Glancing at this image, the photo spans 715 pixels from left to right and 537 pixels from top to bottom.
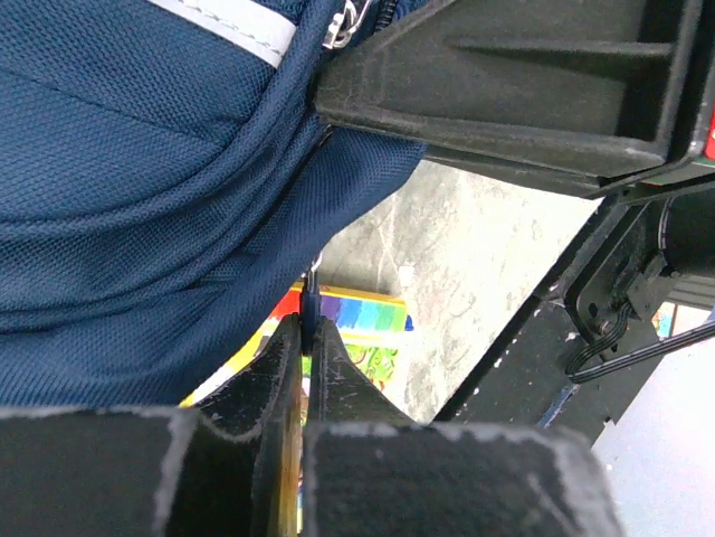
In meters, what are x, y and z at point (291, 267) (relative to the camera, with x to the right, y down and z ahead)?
(-0.018, 0.000, 0.127)

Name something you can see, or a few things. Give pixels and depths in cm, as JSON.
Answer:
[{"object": "table", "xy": [441, 257], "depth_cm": 24.6}, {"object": "colourful box", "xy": [363, 320], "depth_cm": 20.7}, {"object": "student bag", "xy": [84, 200], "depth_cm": 9.9}]

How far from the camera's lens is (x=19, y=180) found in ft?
0.302

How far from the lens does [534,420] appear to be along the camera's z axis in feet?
0.977

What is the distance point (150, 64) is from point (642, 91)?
108 mm

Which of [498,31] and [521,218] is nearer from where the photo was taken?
[498,31]

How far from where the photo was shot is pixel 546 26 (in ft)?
0.395

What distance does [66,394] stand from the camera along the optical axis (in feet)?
0.344

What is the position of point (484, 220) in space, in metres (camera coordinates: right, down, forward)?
(0.066, -0.025, 0.256)

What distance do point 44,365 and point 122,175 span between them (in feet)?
0.152

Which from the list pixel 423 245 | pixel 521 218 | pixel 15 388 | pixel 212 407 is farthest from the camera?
pixel 521 218

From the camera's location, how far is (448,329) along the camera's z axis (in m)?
0.255

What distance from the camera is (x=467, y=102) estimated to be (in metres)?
0.123

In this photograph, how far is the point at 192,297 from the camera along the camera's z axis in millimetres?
125

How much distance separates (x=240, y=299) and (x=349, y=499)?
9.9cm

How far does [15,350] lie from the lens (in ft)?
0.336

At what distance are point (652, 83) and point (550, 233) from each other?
7.06 inches

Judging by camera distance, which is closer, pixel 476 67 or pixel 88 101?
pixel 88 101
